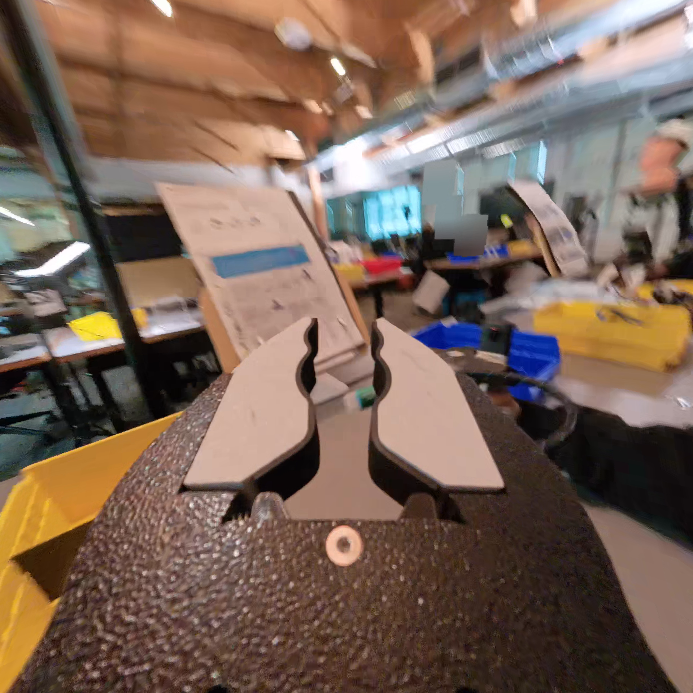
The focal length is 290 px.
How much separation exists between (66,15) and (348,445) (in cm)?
486.3

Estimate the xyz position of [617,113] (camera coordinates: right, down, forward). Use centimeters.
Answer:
(441.6, -379.2, 474.0)

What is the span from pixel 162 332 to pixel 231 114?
5.109 m

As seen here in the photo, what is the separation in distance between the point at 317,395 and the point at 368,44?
4.522 m

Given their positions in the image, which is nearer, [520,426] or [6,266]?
[520,426]

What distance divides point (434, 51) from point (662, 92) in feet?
11.123

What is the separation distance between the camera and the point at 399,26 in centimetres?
354.0

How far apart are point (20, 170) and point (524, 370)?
744.9 centimetres

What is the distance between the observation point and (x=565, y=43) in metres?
2.718

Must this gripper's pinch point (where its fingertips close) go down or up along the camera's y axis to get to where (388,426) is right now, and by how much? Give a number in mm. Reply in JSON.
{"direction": "down", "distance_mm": 31}

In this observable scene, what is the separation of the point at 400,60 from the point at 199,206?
467.1 centimetres

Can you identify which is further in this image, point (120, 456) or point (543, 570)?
point (120, 456)

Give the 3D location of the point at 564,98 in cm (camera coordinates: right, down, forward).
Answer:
(338.3, -384.7, 450.8)

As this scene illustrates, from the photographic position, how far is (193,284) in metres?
1.634

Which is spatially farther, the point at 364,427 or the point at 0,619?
the point at 364,427

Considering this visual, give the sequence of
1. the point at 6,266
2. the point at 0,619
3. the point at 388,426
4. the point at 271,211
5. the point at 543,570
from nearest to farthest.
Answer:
the point at 543,570, the point at 388,426, the point at 0,619, the point at 271,211, the point at 6,266

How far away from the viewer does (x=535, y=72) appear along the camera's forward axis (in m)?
4.660

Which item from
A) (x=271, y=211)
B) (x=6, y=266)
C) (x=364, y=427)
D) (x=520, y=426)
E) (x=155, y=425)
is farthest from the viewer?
(x=6, y=266)

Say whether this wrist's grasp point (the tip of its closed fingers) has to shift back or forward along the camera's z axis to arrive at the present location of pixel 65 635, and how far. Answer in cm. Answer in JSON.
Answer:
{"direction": "back", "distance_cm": 10.0}

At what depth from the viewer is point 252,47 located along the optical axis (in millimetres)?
3684

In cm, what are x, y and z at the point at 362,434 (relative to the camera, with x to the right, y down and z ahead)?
(3.0, 16.5, 54.4)

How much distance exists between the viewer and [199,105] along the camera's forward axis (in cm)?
456.1

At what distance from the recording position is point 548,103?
466.5 centimetres

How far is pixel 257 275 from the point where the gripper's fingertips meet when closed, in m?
0.508

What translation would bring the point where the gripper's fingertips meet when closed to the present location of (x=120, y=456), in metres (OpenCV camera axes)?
(-0.340, 0.177, 0.294)

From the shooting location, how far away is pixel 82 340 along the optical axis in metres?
1.526

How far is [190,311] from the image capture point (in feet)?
6.722
